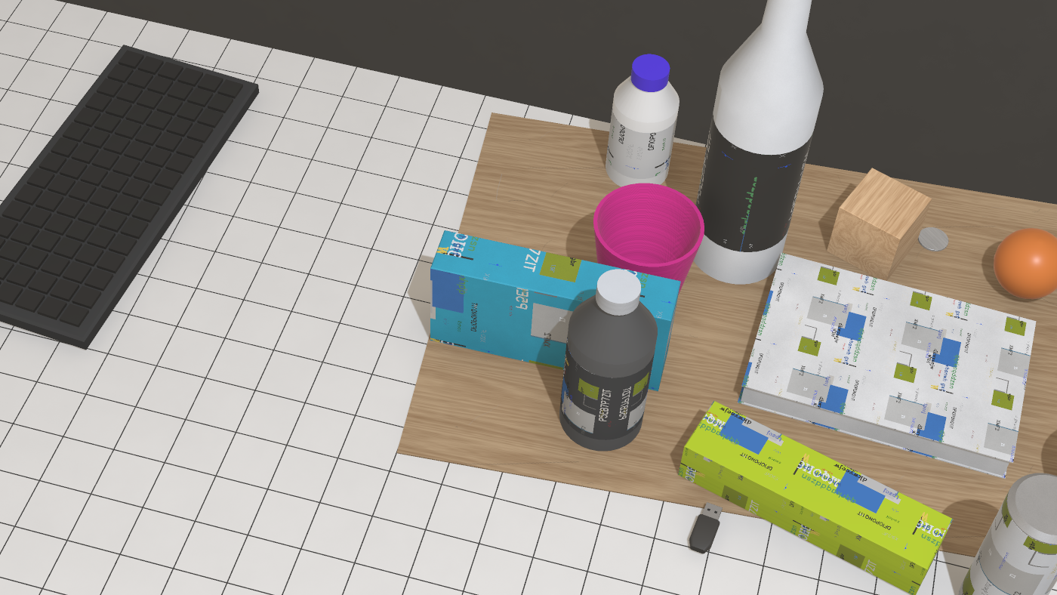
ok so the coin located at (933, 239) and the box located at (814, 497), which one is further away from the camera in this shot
The coin.
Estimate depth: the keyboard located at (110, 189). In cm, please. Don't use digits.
One hundred thirty-four centimetres.
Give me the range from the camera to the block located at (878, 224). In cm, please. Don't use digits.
One hundred thirty centimetres.
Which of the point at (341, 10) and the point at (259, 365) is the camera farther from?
The point at (341, 10).
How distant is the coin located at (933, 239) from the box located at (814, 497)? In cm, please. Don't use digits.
Thirty-one centimetres.
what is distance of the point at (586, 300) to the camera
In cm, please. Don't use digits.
One hundred sixteen centimetres.
